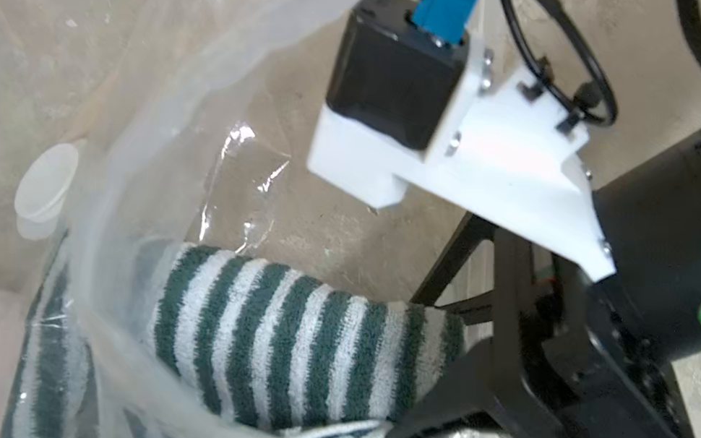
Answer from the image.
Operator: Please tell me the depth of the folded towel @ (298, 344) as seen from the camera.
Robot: 18.0 centimetres
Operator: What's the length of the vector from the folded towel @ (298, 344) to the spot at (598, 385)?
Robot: 10.4 centimetres
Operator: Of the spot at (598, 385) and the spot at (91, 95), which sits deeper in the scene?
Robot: the spot at (91, 95)
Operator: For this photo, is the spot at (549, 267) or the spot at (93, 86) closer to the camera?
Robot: the spot at (549, 267)
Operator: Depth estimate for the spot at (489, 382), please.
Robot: 12.5 centimetres
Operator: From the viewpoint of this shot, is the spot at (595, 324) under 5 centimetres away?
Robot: no
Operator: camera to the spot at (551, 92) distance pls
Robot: 14.2 centimetres
